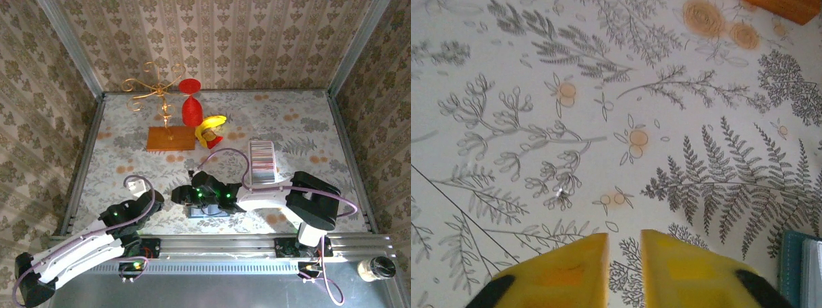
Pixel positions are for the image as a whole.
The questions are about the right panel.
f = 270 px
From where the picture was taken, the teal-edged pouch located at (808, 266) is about 6.8 inches away.
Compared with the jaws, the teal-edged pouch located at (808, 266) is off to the right.
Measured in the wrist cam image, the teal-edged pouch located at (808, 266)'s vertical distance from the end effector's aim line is 2.9 inches down.
